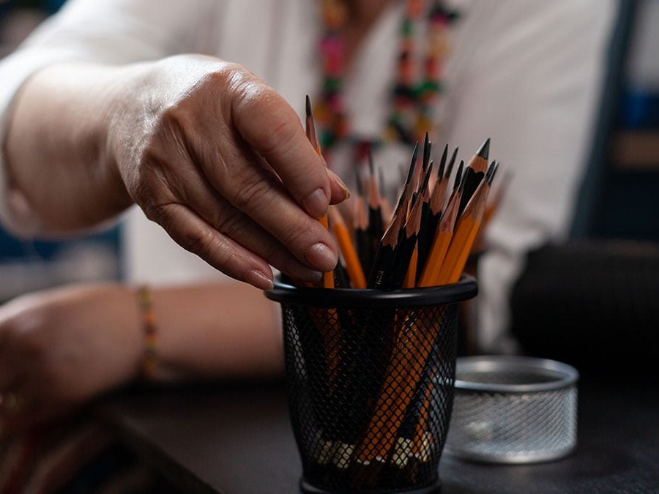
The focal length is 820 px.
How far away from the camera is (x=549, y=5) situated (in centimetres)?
101

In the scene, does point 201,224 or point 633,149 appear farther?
point 633,149

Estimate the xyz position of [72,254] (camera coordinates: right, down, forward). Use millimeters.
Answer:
(-1192, 34, 3810)

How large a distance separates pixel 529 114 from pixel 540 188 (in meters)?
0.09

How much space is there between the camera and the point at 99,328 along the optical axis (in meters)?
0.71

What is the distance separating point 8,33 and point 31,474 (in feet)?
11.2

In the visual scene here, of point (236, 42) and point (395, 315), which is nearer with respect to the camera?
point (395, 315)

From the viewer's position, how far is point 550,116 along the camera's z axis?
98 cm

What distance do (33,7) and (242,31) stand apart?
302 centimetres

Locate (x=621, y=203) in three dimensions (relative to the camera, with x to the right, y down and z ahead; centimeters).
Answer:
(135, -20, 380)

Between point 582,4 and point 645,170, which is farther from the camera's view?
point 645,170

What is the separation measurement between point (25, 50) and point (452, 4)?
19.7 inches

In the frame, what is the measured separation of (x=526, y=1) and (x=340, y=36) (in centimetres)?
24

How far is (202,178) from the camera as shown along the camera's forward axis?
397mm

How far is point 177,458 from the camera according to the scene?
1.68ft

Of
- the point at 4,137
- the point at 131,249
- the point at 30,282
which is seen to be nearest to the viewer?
the point at 4,137

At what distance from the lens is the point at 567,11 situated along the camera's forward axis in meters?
1.01

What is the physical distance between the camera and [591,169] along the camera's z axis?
1.25 meters

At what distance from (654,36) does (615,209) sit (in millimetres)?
788

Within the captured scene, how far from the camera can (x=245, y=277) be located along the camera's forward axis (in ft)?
1.32

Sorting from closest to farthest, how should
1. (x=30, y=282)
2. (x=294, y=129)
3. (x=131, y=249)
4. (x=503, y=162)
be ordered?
(x=294, y=129)
(x=503, y=162)
(x=131, y=249)
(x=30, y=282)

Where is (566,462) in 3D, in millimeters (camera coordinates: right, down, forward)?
(142, 129, 491)

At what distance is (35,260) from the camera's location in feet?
12.7
